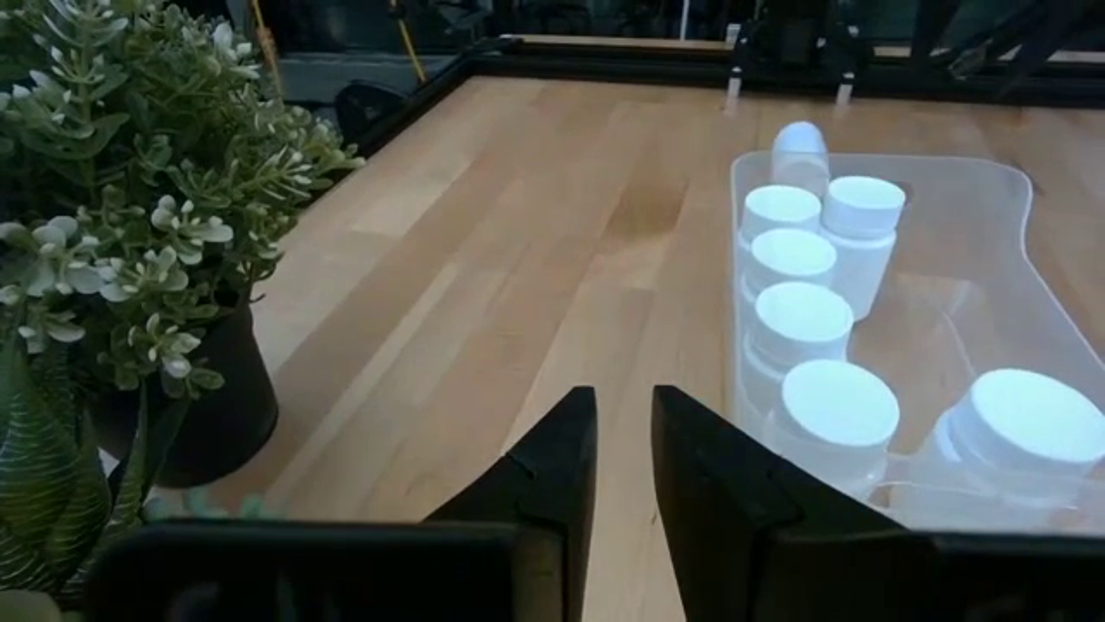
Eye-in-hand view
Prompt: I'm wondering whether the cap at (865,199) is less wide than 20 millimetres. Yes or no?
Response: no

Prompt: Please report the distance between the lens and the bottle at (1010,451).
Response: 169 millimetres

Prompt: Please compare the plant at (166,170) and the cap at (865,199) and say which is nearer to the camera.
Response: the plant

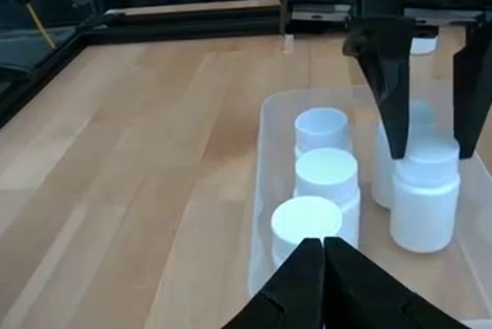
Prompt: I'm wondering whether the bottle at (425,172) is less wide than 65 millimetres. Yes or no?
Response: yes

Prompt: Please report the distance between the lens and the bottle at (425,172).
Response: 261 millimetres

